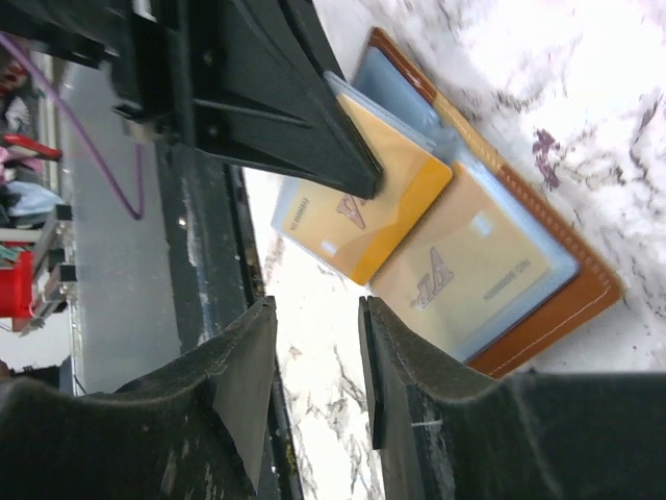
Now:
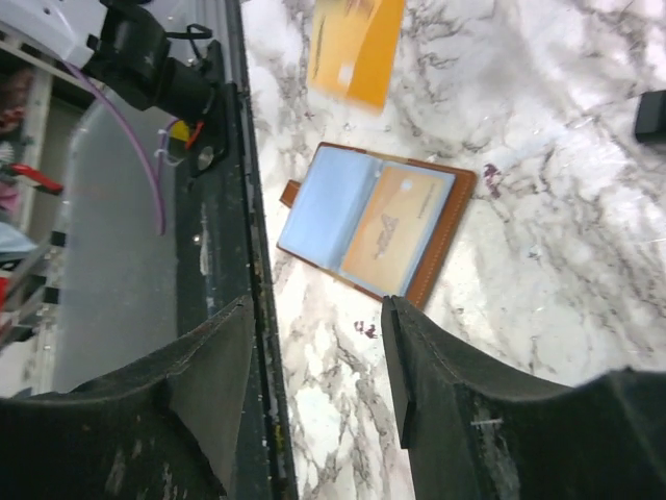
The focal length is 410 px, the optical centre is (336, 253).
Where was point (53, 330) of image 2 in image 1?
[77, 308]
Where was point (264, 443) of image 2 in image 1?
[273, 469]
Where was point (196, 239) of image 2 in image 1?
[181, 222]
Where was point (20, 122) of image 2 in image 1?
[28, 74]
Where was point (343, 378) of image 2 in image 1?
[351, 416]
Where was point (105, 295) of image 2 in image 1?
[112, 276]
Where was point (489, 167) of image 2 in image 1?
[541, 135]
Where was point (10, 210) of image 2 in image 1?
[38, 170]
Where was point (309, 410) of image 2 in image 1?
[314, 446]
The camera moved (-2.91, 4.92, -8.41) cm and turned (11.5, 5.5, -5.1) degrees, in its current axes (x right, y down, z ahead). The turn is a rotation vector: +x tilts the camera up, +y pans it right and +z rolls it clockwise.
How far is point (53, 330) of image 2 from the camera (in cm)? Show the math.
Match in image 1: (77, 308)
Lens distortion: small
Without the rotation = (77, 308) rotated by (-11.5, -5.5, 5.1) degrees = (-4, 374)
Disparity in x = -4 − 53 = -57 px
Pixels from centre = -4 − 336 = -340 px
Depth = (focal length × move right − pixels from centre × move ahead) ÷ disparity = (410 × (-2.91) − (-340) × (-8.41)) ÷ (-57) = (-1193.1 − 2859.4) ÷ (-57) = -4052.5 ÷ (-57) = 71.1 cm
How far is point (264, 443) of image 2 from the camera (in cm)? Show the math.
Match in image 1: (273, 469)
Lens distortion: small
Without the rotation = (273, 469) rotated by (-11.5, -5.5, 5.1) degrees = (193, 586)
Disparity in y = 586 − 443 = 143 px
Pixels from centre = 586 − 253 = 333 px
Depth = (focal length × move down − pixels from centre × move ahead) ÷ disparity = (410 × 4.92 − 333 × (-8.41)) ÷ 143 = (2017.2 − (-2800.53)) ÷ 143 = 4817.73 ÷ 143 = 33.7 cm
